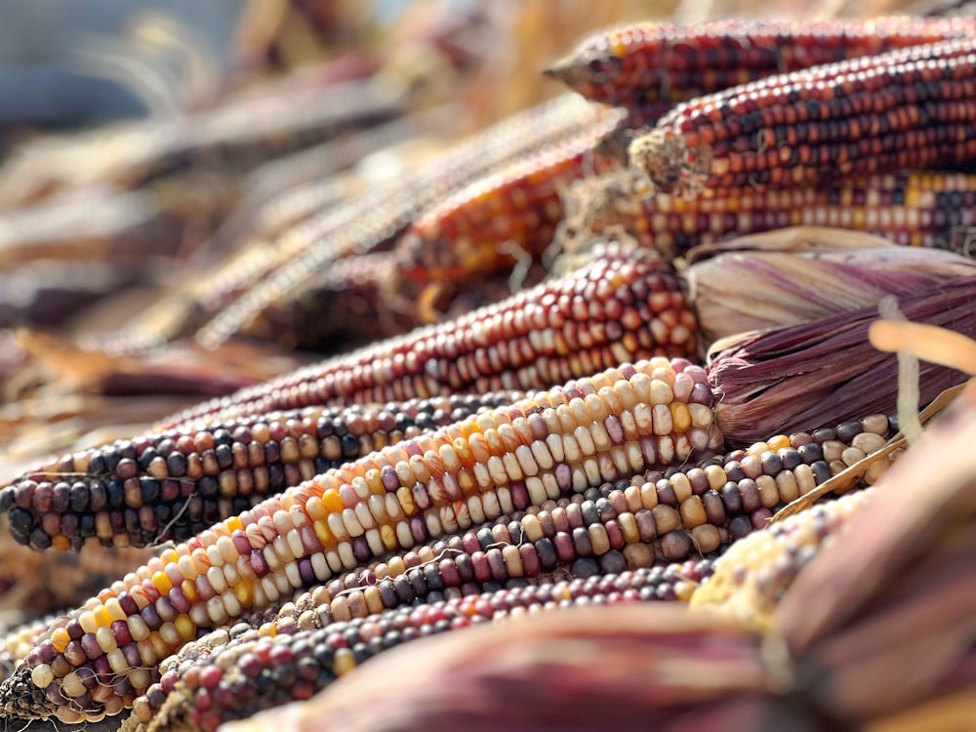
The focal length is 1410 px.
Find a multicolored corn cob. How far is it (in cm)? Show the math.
Position in the image: (500, 344)
Edge pixels: (164, 426), (683, 297)
Apparent size = √((683 - 164)² + (426 - 297)²) = 535 px
Physical size ≈ 15.9 cm
Distance = focal length · physical size / apparent size = 1410 · 15.9 / 535 = 41.9 cm
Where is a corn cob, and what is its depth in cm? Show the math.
Position in the image: (602, 527)
Edge pixels: (251, 620), (880, 444)
Apparent size = √((880 - 251)² + (620 - 444)²) = 653 px
Physical size ≈ 16.1 cm
Distance = focal length · physical size / apparent size = 1410 · 16.1 / 653 = 34.8 cm
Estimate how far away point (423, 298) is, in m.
0.500
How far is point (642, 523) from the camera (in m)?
0.347
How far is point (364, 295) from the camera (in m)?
0.553
